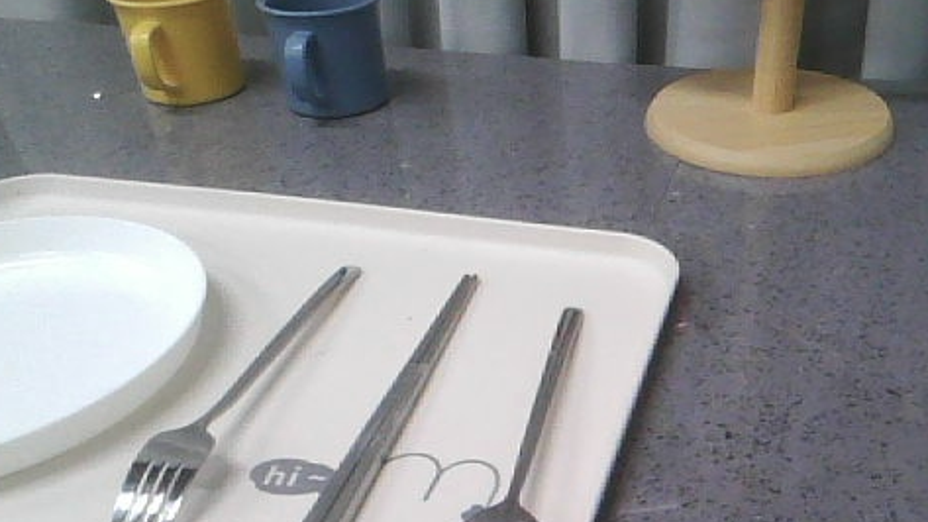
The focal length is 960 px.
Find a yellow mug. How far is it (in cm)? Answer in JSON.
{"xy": [175, 16], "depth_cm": 60.2}
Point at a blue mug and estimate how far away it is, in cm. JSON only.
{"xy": [322, 20], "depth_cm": 57.8}
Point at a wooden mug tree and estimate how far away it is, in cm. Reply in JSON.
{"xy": [777, 118], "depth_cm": 57.6}
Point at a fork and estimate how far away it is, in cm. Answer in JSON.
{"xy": [171, 458], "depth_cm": 33.4}
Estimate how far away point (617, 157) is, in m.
0.564
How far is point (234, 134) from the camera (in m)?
0.598
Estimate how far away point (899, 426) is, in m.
0.365
